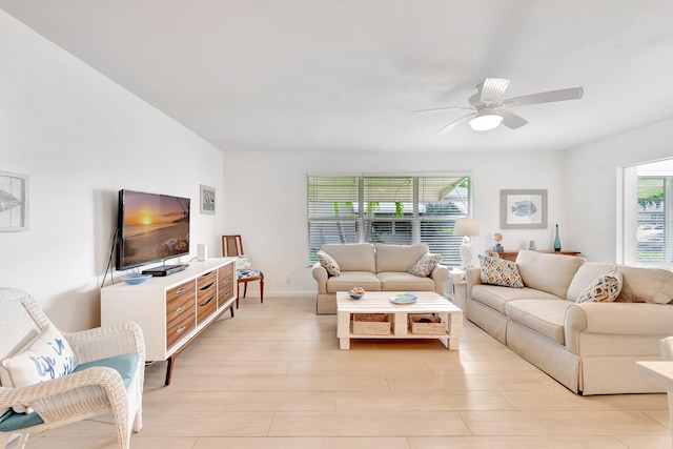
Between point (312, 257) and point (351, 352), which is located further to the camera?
point (312, 257)

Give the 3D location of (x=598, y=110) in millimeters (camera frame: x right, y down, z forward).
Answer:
(2855, -1236, 3395)

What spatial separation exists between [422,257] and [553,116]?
245 cm

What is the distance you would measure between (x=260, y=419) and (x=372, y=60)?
263 centimetres

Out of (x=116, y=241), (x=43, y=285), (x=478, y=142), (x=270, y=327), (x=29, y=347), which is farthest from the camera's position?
(x=478, y=142)

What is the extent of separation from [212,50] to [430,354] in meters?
3.16

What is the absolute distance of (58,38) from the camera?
6.78 feet

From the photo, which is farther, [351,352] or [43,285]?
[351,352]

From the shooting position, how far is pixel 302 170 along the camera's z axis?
17.7ft

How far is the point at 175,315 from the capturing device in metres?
2.54

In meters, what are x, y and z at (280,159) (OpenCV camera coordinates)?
(-0.97, -1.12, 5.37)

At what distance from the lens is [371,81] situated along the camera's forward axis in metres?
2.67

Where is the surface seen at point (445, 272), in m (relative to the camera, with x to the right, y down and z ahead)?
(1.53, 0.68, 4.39)

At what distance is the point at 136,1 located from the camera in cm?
171

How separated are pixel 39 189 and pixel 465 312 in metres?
4.43

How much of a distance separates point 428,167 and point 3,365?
210 inches

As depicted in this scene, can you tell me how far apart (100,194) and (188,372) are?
1.66m

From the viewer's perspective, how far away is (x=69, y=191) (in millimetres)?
2260

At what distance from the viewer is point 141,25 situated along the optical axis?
1.92 meters

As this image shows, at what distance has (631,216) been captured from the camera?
4316 mm

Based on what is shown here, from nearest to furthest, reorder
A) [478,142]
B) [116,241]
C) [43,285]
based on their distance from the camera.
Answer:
1. [43,285]
2. [116,241]
3. [478,142]

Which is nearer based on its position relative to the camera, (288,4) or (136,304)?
(288,4)

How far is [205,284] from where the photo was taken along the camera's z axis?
3221mm
